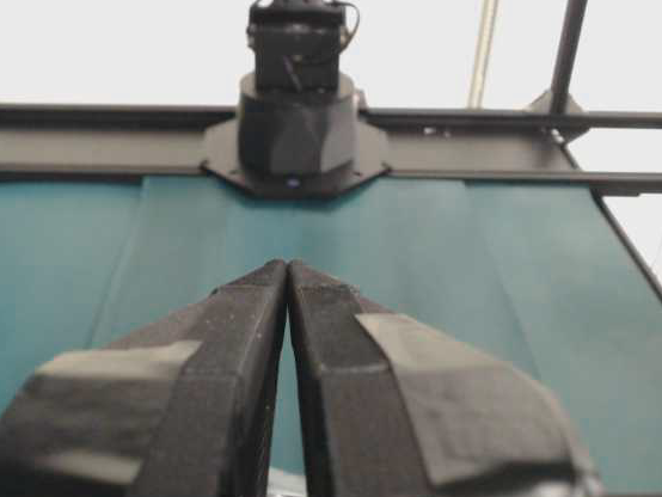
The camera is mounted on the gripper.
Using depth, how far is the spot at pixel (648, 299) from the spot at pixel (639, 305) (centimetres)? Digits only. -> 1.3
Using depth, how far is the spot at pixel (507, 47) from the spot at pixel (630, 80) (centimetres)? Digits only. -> 16.9
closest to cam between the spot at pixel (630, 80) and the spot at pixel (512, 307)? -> spot at pixel (512, 307)
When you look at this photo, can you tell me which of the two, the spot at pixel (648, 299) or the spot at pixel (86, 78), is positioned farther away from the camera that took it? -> spot at pixel (86, 78)
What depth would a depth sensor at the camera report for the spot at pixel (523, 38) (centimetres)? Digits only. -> 104.4
